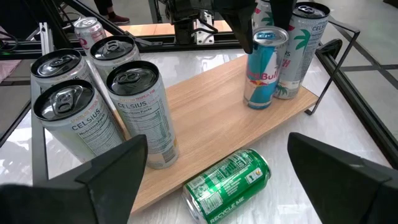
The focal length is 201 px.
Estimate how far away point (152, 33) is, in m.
0.670
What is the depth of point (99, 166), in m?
0.067
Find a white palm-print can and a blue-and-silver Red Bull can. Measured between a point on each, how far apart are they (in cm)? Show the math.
White palm-print can: pixel (299, 50), depth ≈ 29.6 cm
Blue-and-silver Red Bull can: pixel (263, 71), depth ≈ 29.6 cm
Difference in the image plane ≈ 6.3 cm
Depth difference = 29.6 - 29.6 = 0.0 cm
Straight-line distance = √(difference in the image plane² + depth difference²) = √(6.3² + 0.0²) = 6.3 cm
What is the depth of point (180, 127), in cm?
35.1
